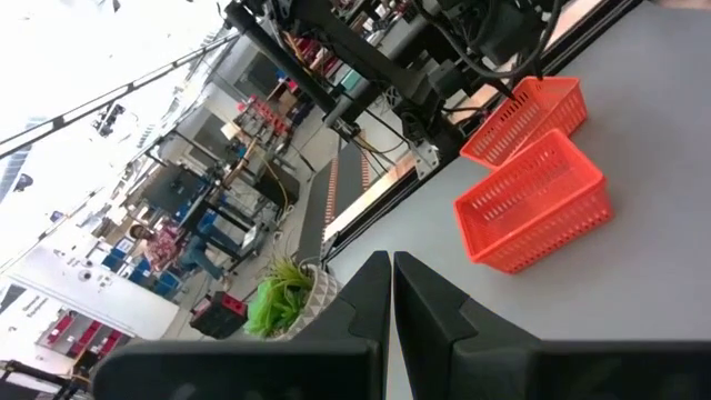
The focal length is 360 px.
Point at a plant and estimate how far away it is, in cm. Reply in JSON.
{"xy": [274, 309], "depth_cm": 51.3}
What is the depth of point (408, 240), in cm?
65.0
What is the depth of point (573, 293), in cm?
36.6
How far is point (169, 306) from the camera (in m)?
4.83
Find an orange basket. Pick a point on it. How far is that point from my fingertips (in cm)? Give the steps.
Where the fingertips would meet: pixel (392, 266), depth ≈ 11.0 cm
Orange basket: pixel (539, 201), depth ≈ 45.1 cm
Ahead = object depth - fingertip depth = 45.1 - 11.0 = 34.1 cm
Right of the fingertips ≈ 21.7 cm
Down from the fingertips ≈ -2.2 cm
Total distance = sqrt(ahead^2 + right^2 + down^2) = sqrt(34.1^2 + 21.7^2 + (-2.2)^2) = 40.5 cm
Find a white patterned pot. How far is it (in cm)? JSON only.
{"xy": [327, 287], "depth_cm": 53.4}
